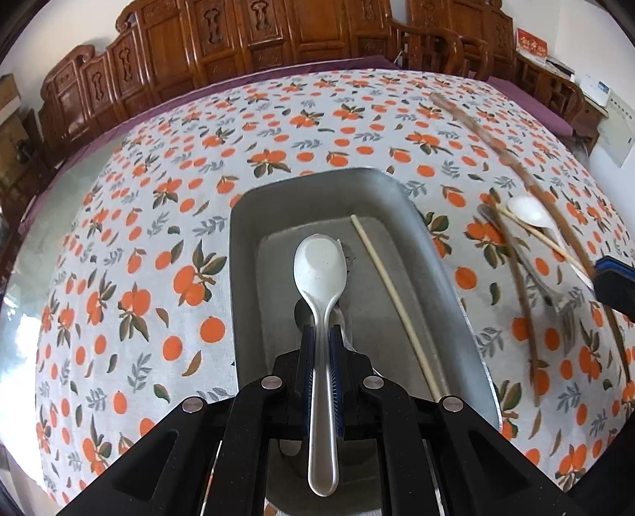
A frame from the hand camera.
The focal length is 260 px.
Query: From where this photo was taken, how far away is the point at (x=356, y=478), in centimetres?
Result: 11.5
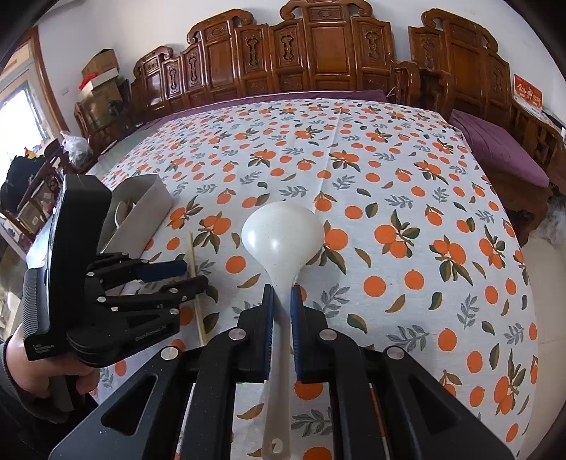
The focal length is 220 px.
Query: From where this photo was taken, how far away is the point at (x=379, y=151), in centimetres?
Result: 31.9
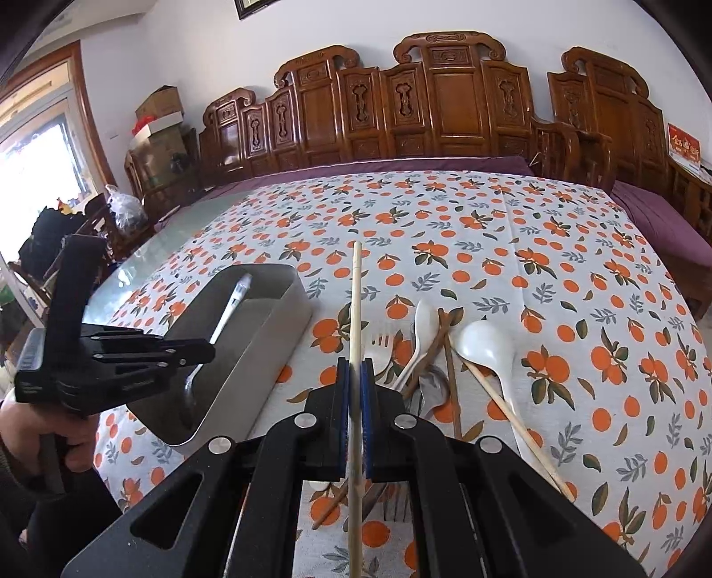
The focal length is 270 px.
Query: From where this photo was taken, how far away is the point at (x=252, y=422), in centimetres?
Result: 20.4
